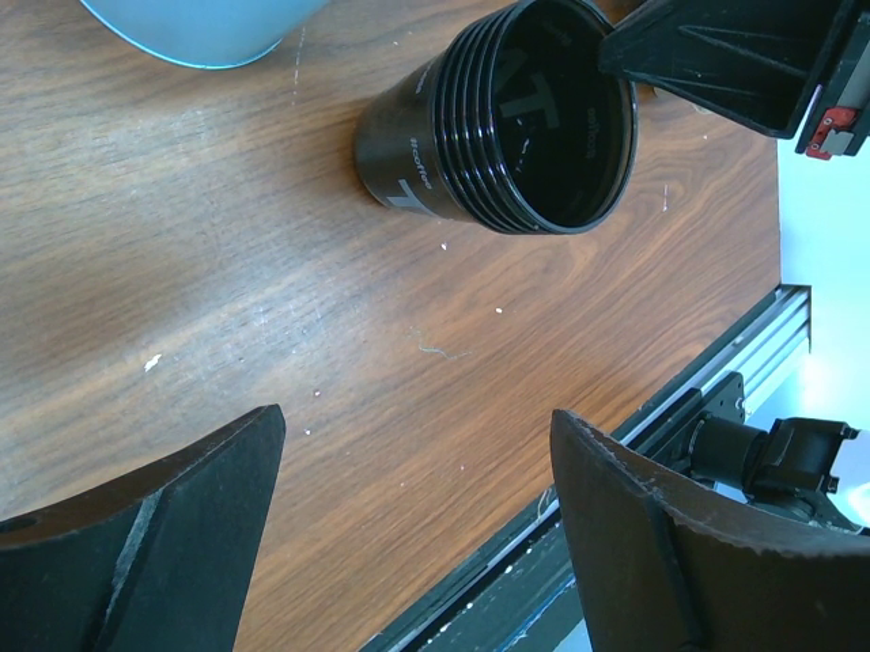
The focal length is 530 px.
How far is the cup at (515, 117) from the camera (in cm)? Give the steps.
Real size ≈ 12.9 cm
Edges: (362, 117), (636, 117)
Size in the image = 636 − 362 = 274 px
Distance = focal length × real size ÷ size in the image = 530 × 12.9 ÷ 274 = 25.0 cm
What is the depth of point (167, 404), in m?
0.248
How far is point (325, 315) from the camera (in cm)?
29.0
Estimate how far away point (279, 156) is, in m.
0.261
